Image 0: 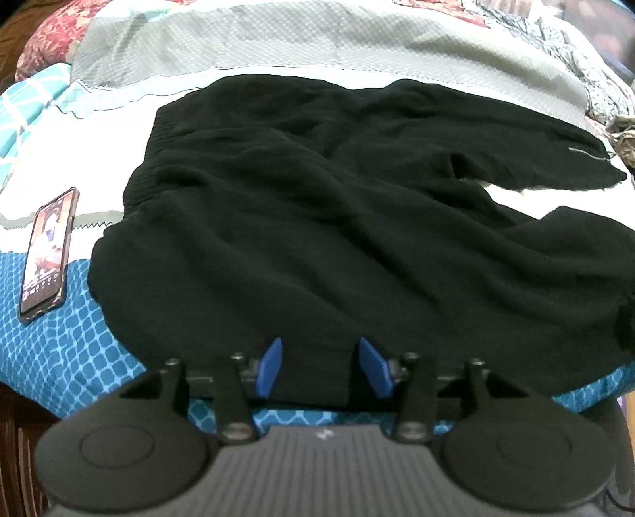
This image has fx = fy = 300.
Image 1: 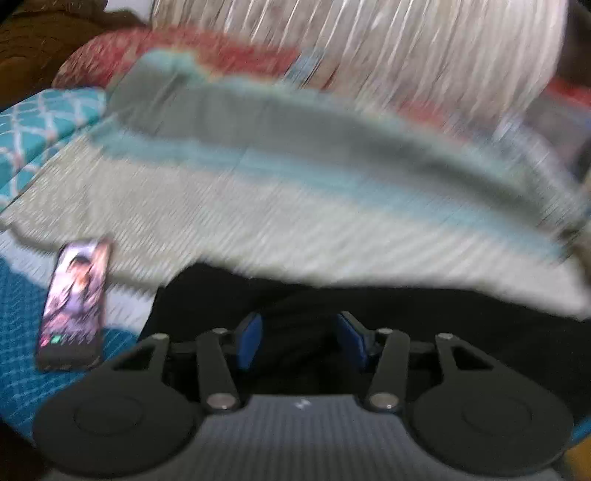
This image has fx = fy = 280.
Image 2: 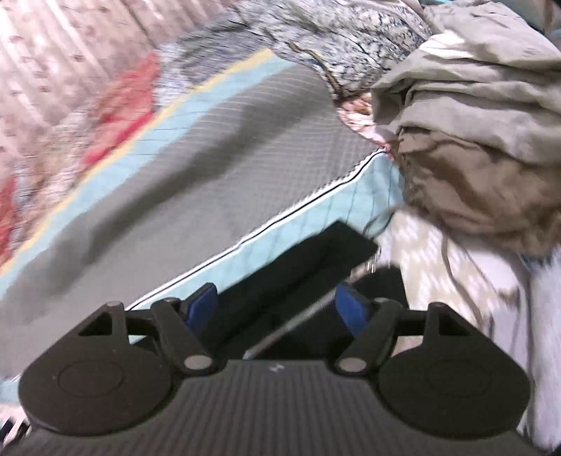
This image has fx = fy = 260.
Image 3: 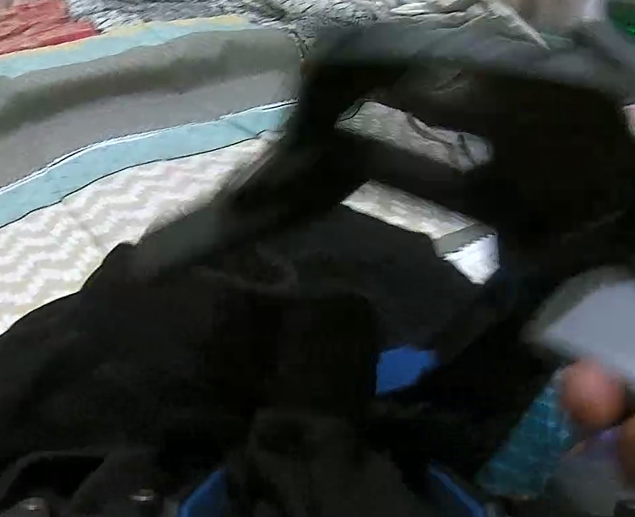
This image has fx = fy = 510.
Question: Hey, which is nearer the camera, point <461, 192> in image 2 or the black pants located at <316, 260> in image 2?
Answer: Point <461, 192> in image 2 is nearer.

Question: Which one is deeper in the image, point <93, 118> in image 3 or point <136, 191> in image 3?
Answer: Point <93, 118> in image 3 is farther.

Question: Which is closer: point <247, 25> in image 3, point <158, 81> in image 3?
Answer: Point <158, 81> in image 3 is nearer.

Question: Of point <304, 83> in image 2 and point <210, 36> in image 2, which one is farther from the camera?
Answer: Point <210, 36> in image 2 is the more distant one.

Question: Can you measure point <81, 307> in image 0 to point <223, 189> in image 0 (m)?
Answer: Estimated: 0.152 m.

